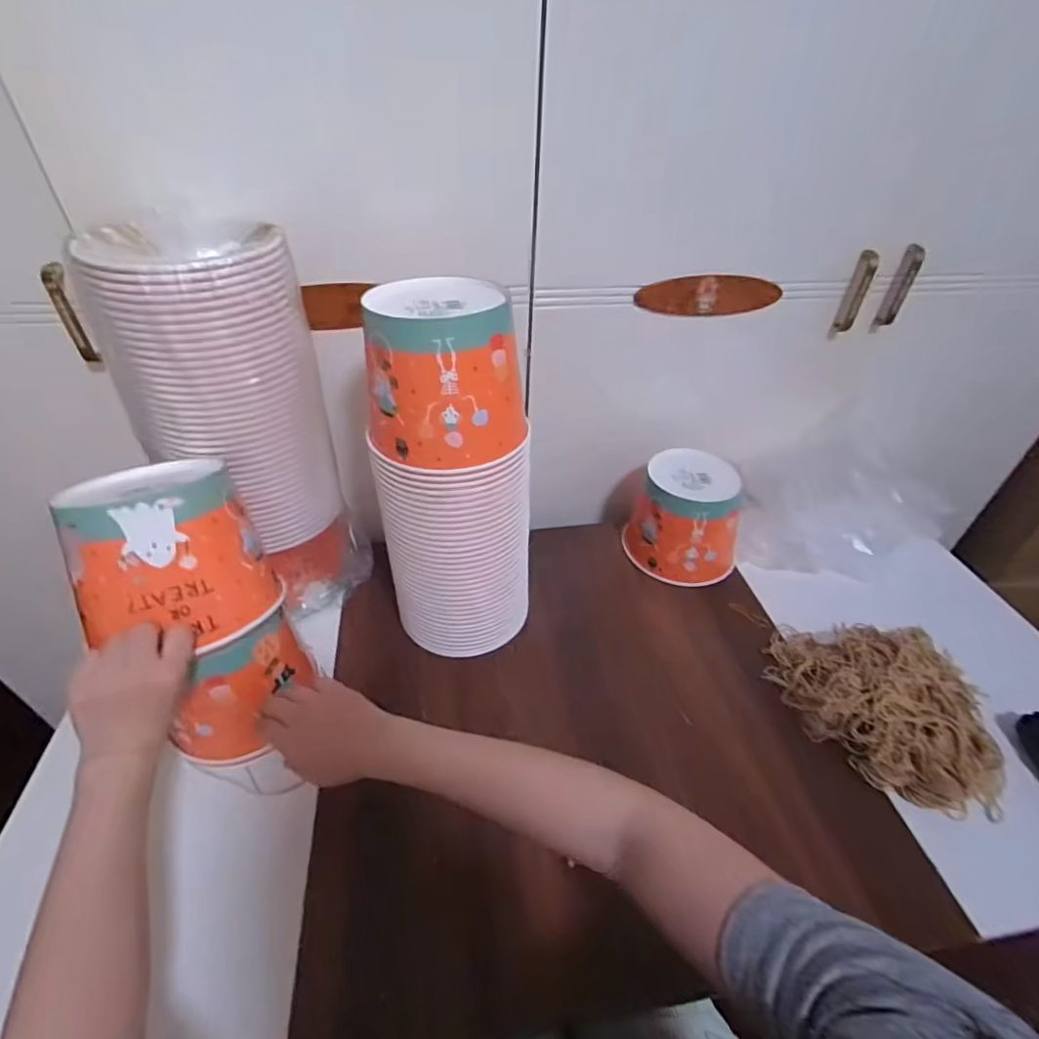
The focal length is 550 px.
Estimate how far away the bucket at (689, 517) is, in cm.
76.5
